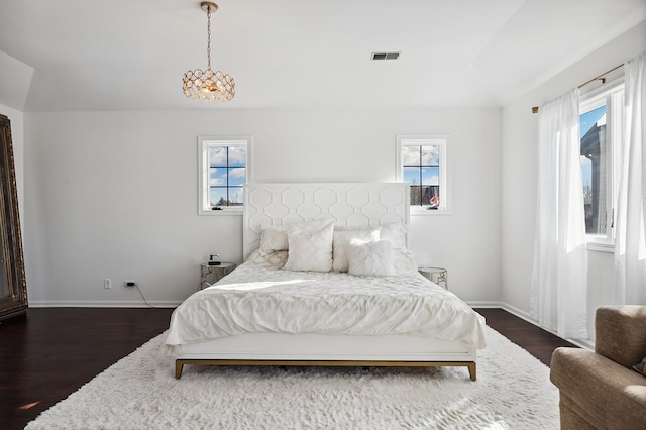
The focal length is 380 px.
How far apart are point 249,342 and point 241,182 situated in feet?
9.05

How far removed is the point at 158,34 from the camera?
346 cm

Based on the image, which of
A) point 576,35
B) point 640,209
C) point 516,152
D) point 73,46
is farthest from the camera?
point 516,152

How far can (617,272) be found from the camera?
2719 mm

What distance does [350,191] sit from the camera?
4777 millimetres

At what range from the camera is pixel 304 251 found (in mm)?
3945

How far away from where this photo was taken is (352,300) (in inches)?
107

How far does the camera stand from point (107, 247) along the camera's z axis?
193 inches

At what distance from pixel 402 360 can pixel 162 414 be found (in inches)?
62.3

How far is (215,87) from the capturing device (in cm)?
291

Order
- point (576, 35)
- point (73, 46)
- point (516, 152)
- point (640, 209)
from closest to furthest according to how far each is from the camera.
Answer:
point (640, 209) < point (576, 35) < point (73, 46) < point (516, 152)

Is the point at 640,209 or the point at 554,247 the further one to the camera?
the point at 554,247

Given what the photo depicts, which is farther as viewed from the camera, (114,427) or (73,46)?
(73,46)

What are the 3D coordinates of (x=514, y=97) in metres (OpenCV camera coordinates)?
(2.24, -1.38, 4.43)

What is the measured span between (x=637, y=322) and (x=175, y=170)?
472cm

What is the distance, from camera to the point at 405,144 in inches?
195

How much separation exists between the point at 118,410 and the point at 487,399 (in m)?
2.25

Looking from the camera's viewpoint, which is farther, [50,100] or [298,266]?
[50,100]

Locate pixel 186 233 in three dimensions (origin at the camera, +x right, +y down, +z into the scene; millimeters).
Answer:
(-1760, 240, 4867)

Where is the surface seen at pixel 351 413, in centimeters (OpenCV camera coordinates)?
(17, 116, 221)

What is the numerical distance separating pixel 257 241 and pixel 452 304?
108 inches

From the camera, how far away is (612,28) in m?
2.90

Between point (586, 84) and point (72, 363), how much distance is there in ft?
15.8
